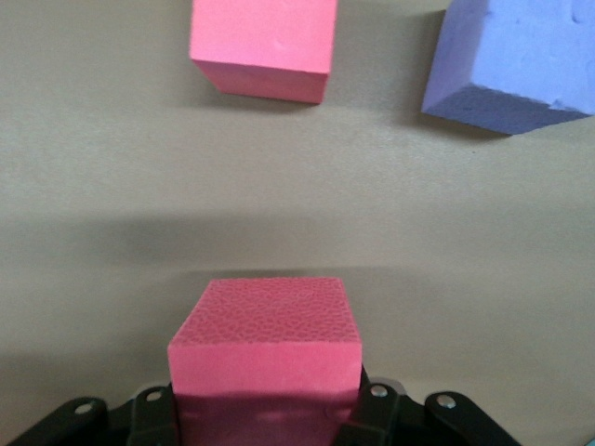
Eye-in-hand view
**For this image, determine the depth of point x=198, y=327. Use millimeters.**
About 117 millimeters.

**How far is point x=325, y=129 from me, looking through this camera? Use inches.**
About 8.2 inches.

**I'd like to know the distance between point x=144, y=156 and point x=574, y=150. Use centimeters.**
About 25.3 centimeters.

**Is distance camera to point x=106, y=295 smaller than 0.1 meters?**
No.

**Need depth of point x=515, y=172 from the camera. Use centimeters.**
About 21.1 centimeters.

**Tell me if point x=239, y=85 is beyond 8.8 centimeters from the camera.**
Yes.

